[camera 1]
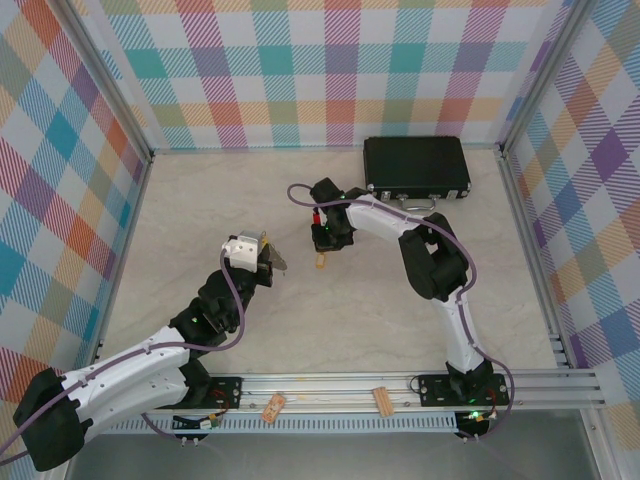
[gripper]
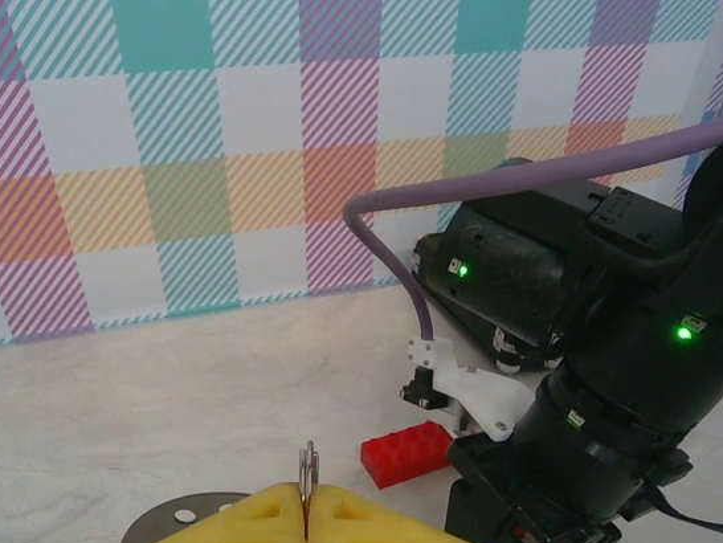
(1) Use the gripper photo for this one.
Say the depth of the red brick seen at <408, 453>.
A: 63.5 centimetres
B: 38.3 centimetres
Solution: B
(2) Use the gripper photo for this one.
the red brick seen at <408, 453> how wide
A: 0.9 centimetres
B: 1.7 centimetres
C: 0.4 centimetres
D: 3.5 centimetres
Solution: D
